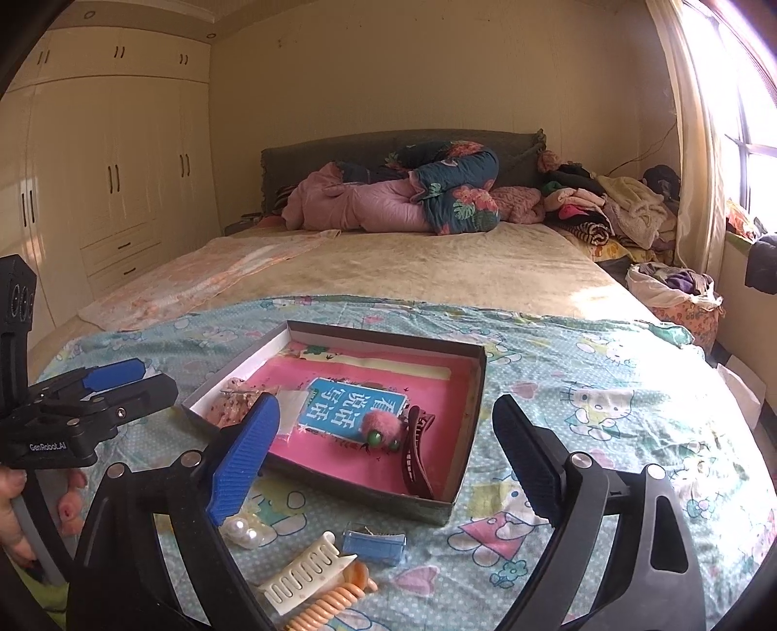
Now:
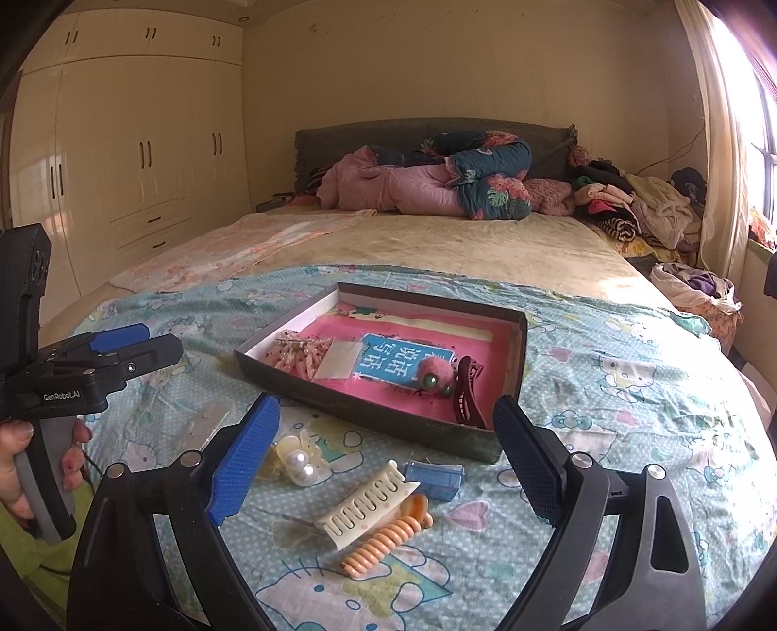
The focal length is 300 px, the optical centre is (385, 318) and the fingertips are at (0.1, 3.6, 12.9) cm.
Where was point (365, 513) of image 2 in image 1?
[302, 584]
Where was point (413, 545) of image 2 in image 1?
[358, 609]
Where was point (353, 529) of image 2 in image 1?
[292, 598]
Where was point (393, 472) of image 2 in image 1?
[327, 545]
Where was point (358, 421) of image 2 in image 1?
[303, 479]
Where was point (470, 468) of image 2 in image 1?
[416, 532]
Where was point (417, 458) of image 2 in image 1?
[356, 527]
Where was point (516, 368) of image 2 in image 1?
[473, 412]
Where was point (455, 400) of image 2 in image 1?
[403, 455]
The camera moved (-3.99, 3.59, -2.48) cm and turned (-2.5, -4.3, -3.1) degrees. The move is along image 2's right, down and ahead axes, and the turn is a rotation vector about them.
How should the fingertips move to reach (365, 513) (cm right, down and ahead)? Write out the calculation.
In image 1: (302, 584)
Lens distortion: too large to triangulate
Depth by eye ≈ 16.6 cm
Right of the camera ≈ -1.3 cm
Down from the camera ≈ 12.8 cm
From the fingertips = (right, down, depth) - fingertips = (-1.3, 12.8, 16.6) - (0.1, 3.6, 12.9) = (-1.4, 9.2, 3.7) cm
Between the fingers? no
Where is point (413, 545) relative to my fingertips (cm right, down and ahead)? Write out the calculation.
In image 1: (358, 609)
Lens distortion: too large to triangulate
Depth by eye ≈ 16.8 cm
Right of the camera ≈ 2.0 cm
Down from the camera ≈ 16.2 cm
From the fingertips = (right, down, depth) - fingertips = (2.0, 16.2, 16.8) - (0.1, 3.6, 12.9) = (1.9, 12.6, 3.9) cm
Between the fingers? no
